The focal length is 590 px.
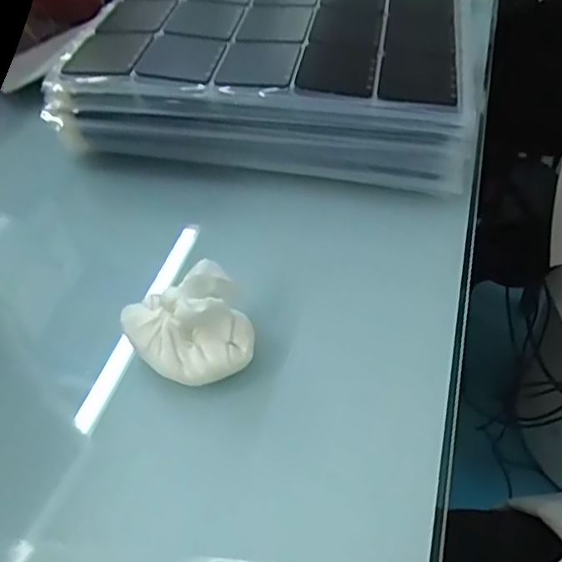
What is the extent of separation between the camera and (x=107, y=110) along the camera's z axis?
0.400 metres

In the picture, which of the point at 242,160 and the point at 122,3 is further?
the point at 122,3

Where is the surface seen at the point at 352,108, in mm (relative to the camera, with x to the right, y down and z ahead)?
(44, -105, 361)

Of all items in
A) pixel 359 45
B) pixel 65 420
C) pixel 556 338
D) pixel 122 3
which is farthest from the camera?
pixel 556 338

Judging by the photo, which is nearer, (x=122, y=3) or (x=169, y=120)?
(x=169, y=120)

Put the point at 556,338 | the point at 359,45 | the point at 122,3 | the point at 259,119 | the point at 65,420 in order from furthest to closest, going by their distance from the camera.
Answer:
the point at 556,338 → the point at 65,420 → the point at 122,3 → the point at 359,45 → the point at 259,119

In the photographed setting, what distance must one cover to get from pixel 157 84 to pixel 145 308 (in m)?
0.170

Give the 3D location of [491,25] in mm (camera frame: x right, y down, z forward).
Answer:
(209, -254, 583)

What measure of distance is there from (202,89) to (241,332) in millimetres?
176

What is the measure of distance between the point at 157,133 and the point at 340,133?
0.413 feet

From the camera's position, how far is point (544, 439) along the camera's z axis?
96.5cm

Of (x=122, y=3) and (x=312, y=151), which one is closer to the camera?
(x=312, y=151)

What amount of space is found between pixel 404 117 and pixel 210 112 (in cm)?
12.4

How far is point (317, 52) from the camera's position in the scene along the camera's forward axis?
40.8 centimetres

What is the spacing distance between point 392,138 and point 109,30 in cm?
23.0

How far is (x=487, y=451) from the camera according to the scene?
2.941ft

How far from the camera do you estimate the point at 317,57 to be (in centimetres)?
40.6

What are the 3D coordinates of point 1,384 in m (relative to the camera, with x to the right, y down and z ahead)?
(-0.255, 0.095, 0.547)

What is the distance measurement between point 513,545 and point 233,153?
1.067ft

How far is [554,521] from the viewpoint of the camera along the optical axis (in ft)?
1.332

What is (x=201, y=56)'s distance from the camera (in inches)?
16.06

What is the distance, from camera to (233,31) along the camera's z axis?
1.418 feet

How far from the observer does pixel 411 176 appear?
37.9 cm
